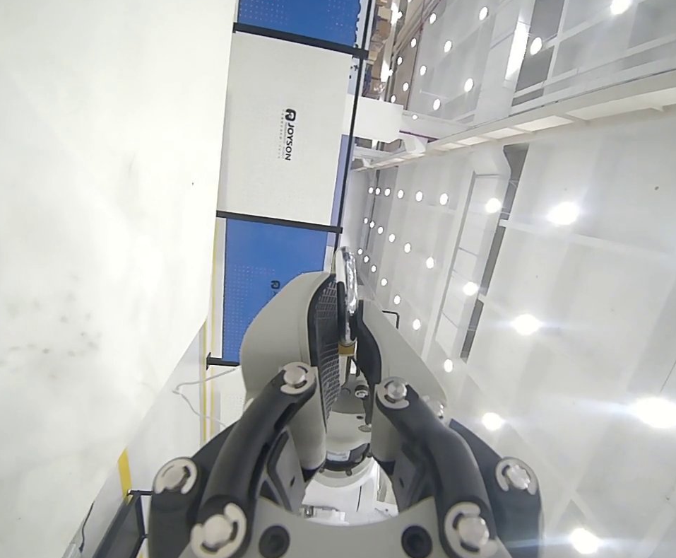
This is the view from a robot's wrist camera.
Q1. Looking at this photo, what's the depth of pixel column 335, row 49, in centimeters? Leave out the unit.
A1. 266.8

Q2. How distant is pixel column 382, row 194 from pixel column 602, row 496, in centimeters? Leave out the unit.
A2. 622.1

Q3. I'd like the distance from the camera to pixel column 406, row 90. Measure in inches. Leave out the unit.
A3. 272.0

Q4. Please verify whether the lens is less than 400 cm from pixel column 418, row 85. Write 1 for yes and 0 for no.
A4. 0

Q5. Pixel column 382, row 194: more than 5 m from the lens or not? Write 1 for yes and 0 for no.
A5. 1

